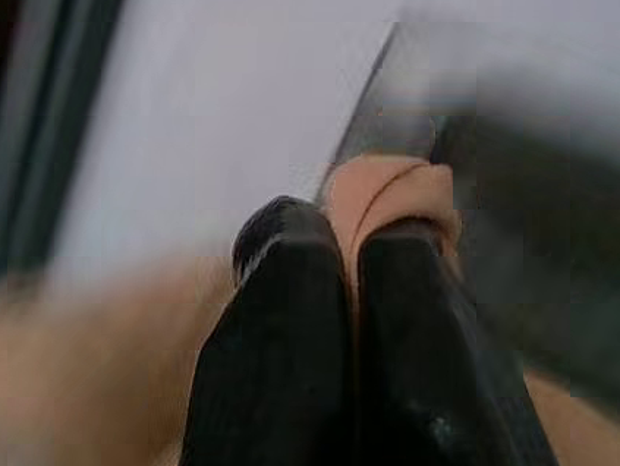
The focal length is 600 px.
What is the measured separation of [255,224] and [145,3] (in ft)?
2.025

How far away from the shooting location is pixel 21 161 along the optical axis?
0.672 meters

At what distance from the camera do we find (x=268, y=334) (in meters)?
0.064

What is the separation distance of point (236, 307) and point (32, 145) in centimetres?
68.8

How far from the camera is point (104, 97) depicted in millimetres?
675

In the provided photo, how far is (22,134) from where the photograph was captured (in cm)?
66.0

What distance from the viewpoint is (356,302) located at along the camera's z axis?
2.83 inches

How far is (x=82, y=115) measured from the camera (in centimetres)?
68.6

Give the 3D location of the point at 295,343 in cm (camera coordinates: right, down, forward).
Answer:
(-0.2, 1.1, 6.3)

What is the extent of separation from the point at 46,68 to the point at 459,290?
2.264 feet

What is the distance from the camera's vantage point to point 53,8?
63.6 cm

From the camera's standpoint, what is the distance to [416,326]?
2.55 inches

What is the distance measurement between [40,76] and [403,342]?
0.695 metres

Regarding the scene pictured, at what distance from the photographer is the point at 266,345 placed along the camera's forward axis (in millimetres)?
63

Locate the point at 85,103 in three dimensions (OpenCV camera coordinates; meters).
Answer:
(-0.265, -0.153, 0.682)

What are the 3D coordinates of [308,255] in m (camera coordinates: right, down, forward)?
(0.000, 0.003, 0.072)
